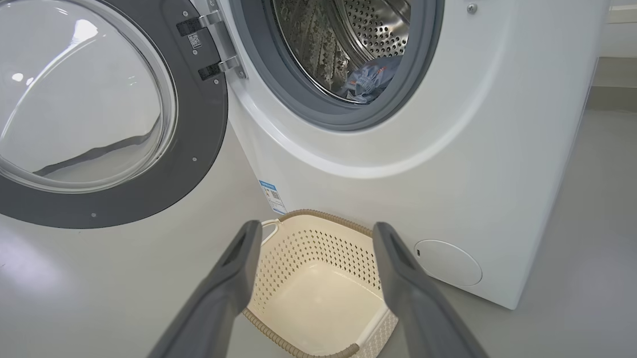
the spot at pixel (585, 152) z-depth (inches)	25.6
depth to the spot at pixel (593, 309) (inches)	15.6
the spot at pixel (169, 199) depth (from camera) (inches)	20.3
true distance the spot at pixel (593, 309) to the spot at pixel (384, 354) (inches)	12.2
